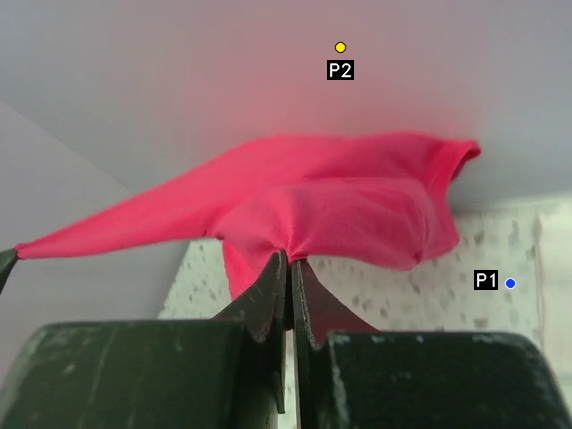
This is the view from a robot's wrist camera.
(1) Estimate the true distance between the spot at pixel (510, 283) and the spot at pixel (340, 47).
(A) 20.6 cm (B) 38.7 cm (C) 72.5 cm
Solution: (B)
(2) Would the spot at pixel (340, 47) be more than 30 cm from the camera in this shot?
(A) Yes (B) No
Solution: (A)
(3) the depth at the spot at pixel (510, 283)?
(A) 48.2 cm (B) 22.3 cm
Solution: (A)
